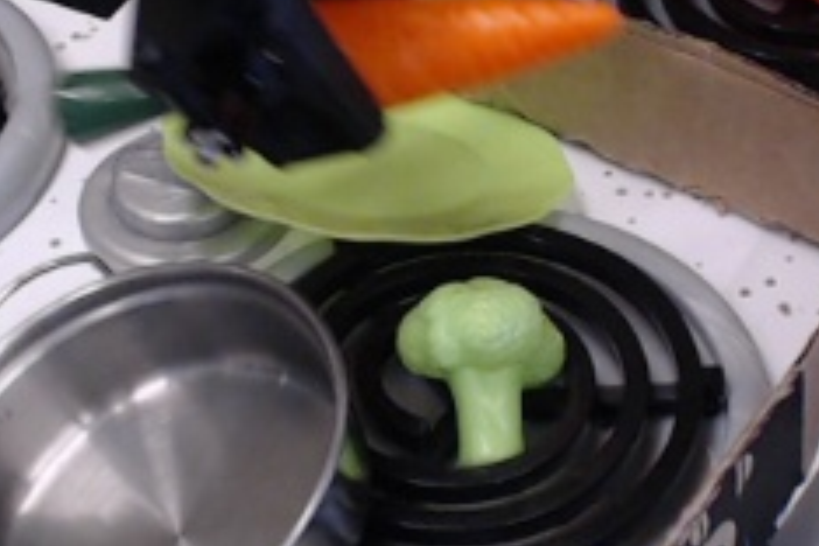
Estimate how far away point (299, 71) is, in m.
0.414
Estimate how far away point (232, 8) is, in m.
0.409
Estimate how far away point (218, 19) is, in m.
0.405
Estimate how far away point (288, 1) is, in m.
0.411
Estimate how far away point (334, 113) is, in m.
0.428
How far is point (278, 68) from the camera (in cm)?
41.3
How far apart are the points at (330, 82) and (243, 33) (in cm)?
2.5
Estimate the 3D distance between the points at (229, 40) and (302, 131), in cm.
4.1
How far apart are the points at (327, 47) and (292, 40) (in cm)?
1.5
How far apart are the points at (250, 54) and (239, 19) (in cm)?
0.7
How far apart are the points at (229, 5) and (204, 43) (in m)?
0.009
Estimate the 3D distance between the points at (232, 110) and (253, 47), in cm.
1.4
